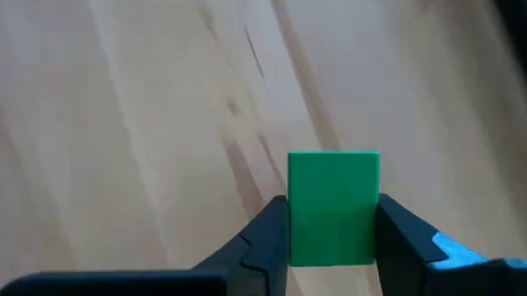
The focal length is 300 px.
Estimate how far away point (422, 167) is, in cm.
13.5
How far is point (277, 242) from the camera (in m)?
0.07
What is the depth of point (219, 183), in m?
0.14
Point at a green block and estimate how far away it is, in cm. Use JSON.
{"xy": [333, 176], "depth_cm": 9.5}
